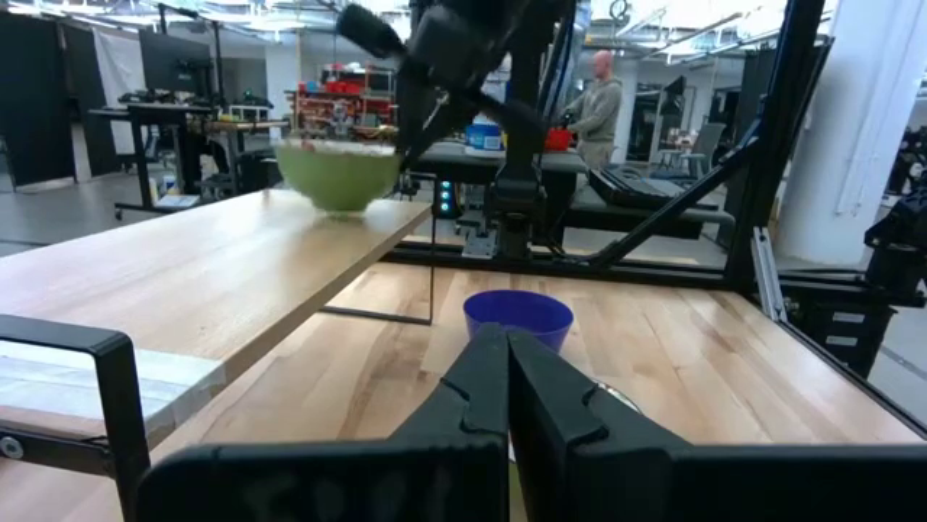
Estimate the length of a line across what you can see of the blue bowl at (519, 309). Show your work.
Real size ≈ 12.0 cm
Edges: (464, 308), (570, 326)
Size in the image = √((570 - 464)² + (326 - 308)²) = 108 px
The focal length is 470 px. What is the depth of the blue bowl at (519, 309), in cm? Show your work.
Distance from the camera = focal length · real size / size in the image = 470 · 12.0 / 108 = 52.2 cm
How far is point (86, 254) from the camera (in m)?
0.282
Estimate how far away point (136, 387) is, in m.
0.136
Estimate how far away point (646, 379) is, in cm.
49.4
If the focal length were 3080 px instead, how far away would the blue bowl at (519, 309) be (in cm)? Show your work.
Distance from the camera = focal length · real size / size in the image = 3080 · 12.0 / 108 = 342.2 cm
